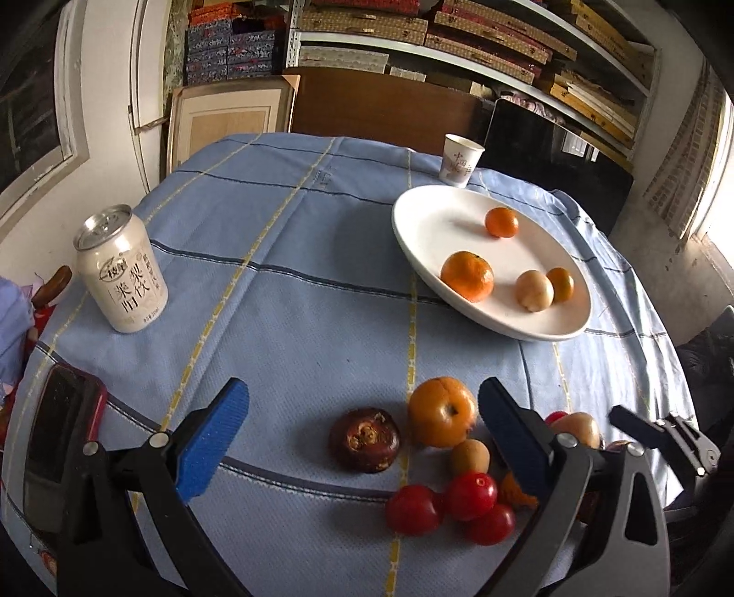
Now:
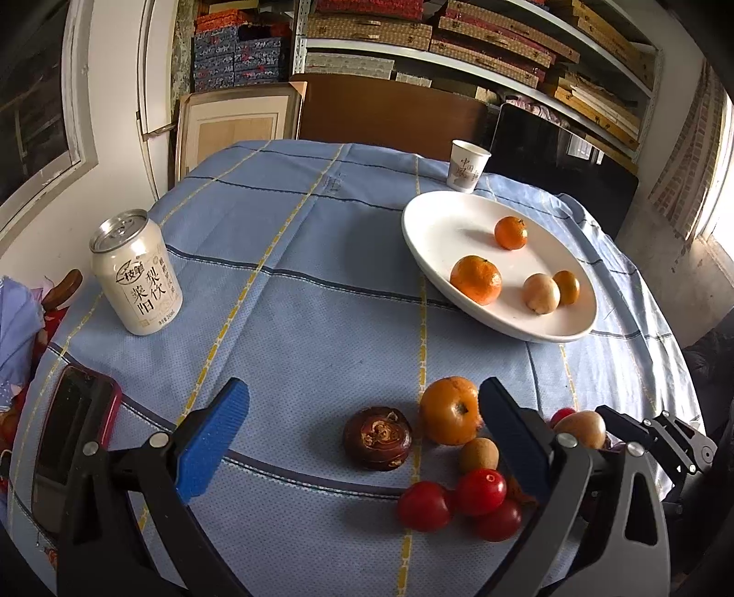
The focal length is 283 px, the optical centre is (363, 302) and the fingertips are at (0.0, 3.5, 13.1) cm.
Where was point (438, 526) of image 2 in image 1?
[427, 530]
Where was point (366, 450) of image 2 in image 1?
[353, 453]
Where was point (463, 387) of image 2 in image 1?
[452, 388]
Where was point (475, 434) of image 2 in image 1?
[465, 436]
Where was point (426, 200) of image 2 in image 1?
[418, 194]
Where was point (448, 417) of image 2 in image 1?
[437, 419]
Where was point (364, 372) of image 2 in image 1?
[351, 371]
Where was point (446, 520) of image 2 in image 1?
[435, 524]
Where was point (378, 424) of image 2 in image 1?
[365, 426]
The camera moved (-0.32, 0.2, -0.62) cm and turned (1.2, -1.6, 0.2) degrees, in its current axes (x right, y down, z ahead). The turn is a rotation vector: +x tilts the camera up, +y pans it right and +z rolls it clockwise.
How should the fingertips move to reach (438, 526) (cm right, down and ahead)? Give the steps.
Match in image 1: (427, 530)
Lens distortion: too large to triangulate
Estimated depth ~ 11.5 cm
Right of the camera ~ 4.2 cm
Down from the camera ~ 12.3 cm
From the fingertips = (right, down, depth) - fingertips = (4.2, 12.3, 11.5) - (0.0, 3.5, 13.1) = (4.2, 8.8, -1.6) cm
Is that point where the fingertips would close? no
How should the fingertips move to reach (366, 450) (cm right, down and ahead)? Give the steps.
Match in image 1: (353, 453)
Lens distortion: significant, but it mostly cancels in the depth
Corrected for the turn = (353, 453) rotated by (-1.2, 1.6, -0.2) degrees = (361, 461)
Parallax in y = 461 - 450 = 11 px
Pixels from centre = 461 - 302 = 159 px
Depth = (focal length * move down - pixels from centre * move ahead) / parallax = (283 * 0.2 - 159 * (-0.62)) / 11 = (56.6 - (-98.58)) / 11 = 155.18 / 11 = 14.1 cm
Right of the camera ~ 0.2 cm
Down from the camera ~ 8.2 cm
From the fingertips = (right, down, depth) - fingertips = (0.2, 8.2, 14.1) - (0.0, 3.5, 13.1) = (0.2, 4.7, 1.0) cm
Is that point where the fingertips would close? no
